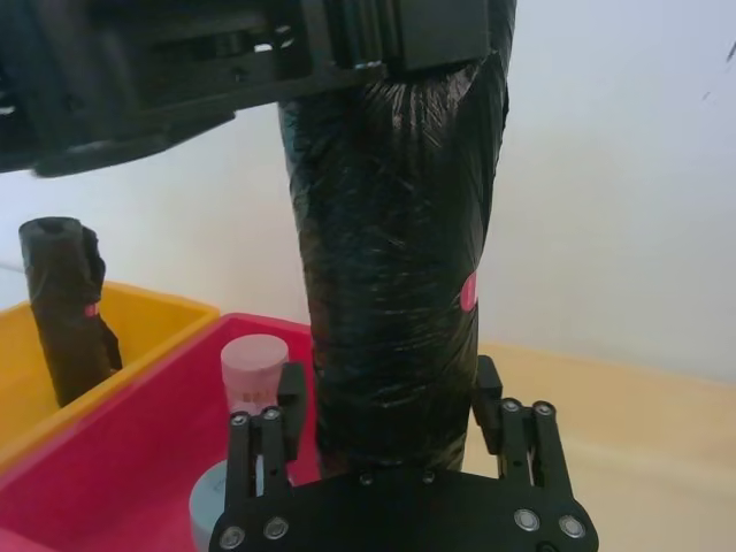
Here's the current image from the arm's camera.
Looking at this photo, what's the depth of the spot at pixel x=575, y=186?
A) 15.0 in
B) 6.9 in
A
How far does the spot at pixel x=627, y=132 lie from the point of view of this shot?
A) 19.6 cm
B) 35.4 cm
B
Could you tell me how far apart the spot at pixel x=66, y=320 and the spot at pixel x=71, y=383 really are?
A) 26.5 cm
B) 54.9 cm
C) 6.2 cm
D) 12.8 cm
C
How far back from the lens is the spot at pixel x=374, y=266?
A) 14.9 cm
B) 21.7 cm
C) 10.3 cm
C
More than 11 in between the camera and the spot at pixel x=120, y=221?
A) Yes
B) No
A
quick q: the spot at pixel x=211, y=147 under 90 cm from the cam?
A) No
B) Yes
B
